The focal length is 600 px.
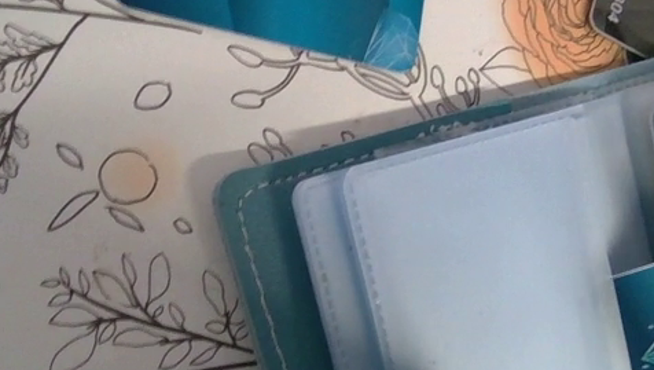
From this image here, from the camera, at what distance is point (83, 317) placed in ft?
0.300

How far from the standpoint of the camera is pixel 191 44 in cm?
9.9

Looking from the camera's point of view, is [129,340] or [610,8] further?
[610,8]

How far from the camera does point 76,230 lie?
92mm

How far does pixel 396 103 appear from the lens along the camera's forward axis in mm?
111

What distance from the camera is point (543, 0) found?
4.81 inches

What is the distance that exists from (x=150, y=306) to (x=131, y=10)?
4.8cm

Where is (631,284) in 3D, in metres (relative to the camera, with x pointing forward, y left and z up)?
(0.106, -0.054, -0.018)

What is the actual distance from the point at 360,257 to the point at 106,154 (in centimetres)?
4.4

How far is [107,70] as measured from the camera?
0.312 feet

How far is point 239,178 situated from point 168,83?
0.064 feet

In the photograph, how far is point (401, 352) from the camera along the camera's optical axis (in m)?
0.096

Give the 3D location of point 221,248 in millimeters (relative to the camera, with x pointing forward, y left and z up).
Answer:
(99, 18, -11)

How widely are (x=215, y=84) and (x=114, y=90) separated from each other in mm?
16

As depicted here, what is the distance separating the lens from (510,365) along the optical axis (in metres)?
0.101

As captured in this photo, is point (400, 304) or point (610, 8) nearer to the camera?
point (400, 304)

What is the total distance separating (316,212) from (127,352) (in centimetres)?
3.8

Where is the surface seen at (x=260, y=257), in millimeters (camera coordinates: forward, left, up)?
(97, 11, -12)

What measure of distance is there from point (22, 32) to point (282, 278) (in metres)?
0.056

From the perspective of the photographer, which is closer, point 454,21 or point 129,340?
point 129,340

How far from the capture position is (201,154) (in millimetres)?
99
